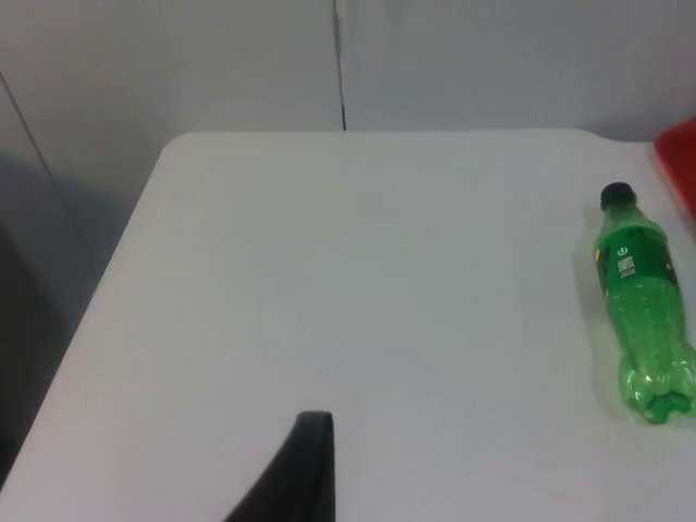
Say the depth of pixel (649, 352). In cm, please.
Depth: 49.7 cm.

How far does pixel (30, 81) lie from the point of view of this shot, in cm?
Roughly 77.4 cm.

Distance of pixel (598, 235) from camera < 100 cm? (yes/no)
yes

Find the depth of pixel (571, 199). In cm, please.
Approximately 67.8 cm.

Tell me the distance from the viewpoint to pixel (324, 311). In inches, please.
About 23.3 in.

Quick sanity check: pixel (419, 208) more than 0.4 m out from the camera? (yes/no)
yes

